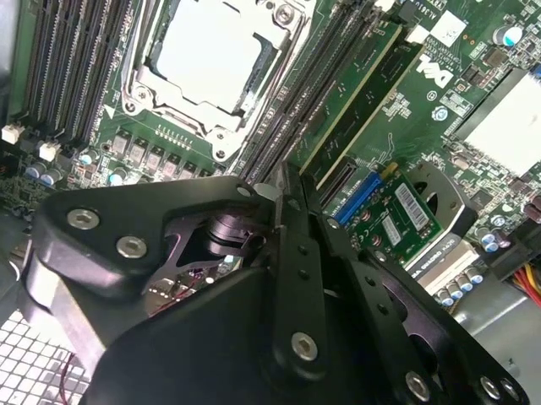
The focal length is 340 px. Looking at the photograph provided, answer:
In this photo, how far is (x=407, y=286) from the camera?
111 millimetres

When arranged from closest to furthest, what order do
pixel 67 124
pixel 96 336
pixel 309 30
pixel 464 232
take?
pixel 96 336 → pixel 464 232 → pixel 309 30 → pixel 67 124

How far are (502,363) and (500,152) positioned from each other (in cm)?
13.4

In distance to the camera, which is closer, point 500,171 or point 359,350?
point 359,350

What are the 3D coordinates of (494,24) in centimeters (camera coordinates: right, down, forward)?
(10.7, -8.4, 15.8)

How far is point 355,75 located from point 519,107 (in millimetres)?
86

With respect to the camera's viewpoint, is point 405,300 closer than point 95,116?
Yes

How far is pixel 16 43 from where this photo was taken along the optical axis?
0.556ft

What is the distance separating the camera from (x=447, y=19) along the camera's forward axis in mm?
157

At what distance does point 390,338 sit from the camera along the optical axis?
0.253 feet

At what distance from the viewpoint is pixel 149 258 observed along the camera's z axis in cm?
7.2

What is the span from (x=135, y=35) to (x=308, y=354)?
0.549 ft

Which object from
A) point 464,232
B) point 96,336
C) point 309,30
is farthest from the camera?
point 309,30

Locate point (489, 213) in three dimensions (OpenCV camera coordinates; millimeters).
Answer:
(142, 9, 214)

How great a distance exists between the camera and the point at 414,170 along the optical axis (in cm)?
17.4

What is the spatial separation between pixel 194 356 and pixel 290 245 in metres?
0.044

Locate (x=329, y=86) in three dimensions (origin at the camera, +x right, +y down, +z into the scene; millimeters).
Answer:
(31, -59, 174)

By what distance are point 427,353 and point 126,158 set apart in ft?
0.603

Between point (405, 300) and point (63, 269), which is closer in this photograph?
point (63, 269)

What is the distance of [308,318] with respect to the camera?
2.84 inches

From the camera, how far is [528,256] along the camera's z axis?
0.203 meters

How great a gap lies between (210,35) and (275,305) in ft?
0.448

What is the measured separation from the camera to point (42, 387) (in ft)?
1.059
